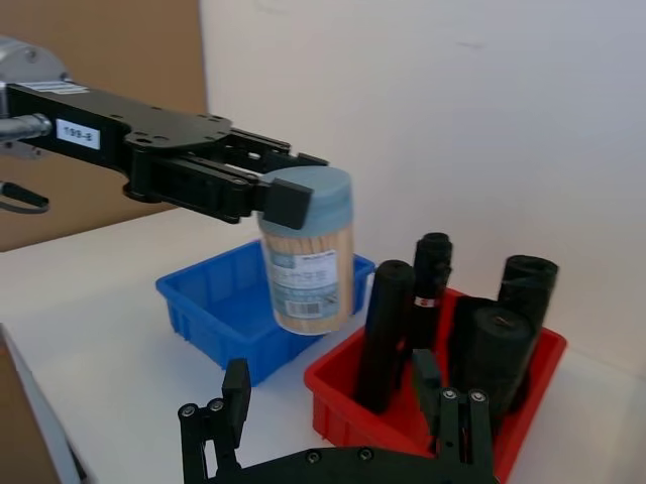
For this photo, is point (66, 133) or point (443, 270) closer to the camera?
point (66, 133)

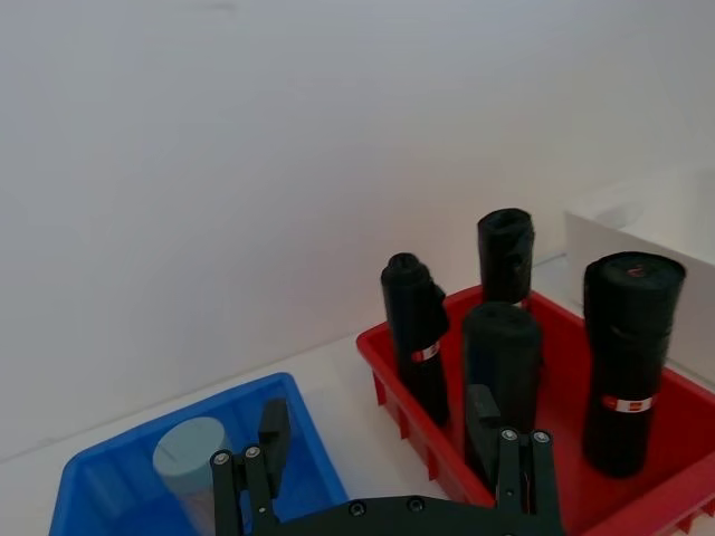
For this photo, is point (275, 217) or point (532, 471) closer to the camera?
point (532, 471)

